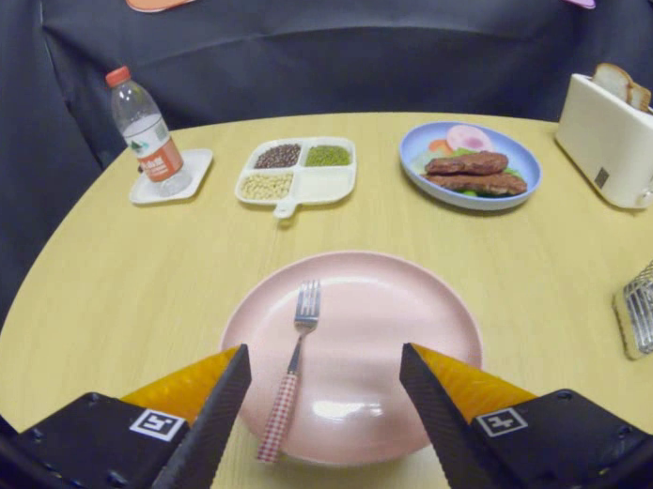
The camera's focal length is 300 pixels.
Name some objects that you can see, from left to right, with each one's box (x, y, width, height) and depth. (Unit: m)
- plastic water bottle: [105, 67, 86, 130]; 0.320 m
- white divided dish: [130, 148, 83, 57]; 0.466 m
- pink plate: [222, 252, 260, 214]; 0.188 m
- white divided dish: [234, 137, 123, 83]; 0.386 m
- fork with checkered handle: [257, 280, 63, 183]; 0.266 m
- blue plate: [400, 121, 142, 90]; 0.435 m
- brown meat: [425, 151, 83, 25]; 0.345 m
- brown meat: [425, 173, 102, 22]; 0.324 m

